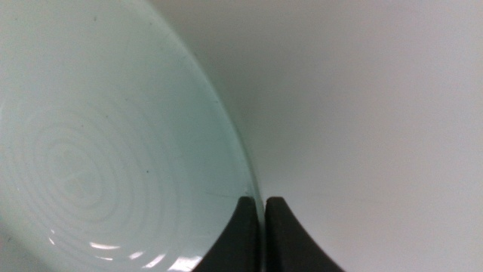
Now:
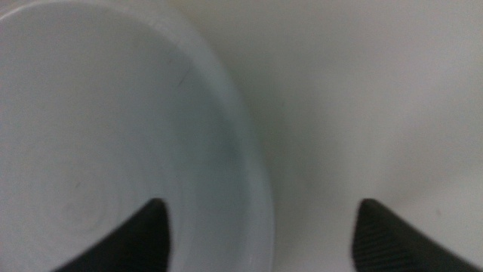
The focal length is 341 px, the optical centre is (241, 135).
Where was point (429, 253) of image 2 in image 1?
on the gripper
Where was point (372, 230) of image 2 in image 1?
on the gripper
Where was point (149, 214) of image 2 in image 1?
on the gripper
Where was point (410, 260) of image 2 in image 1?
on the gripper
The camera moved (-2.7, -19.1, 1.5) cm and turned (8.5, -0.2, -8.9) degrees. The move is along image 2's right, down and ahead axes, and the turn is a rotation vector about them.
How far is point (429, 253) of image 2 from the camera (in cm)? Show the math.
In image 1: it moves with the camera, so can't triangulate
Estimated depth ≈ 8.1 cm
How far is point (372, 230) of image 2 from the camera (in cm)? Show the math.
In image 1: it moves with the camera, so can't triangulate
Estimated depth ≈ 10.1 cm
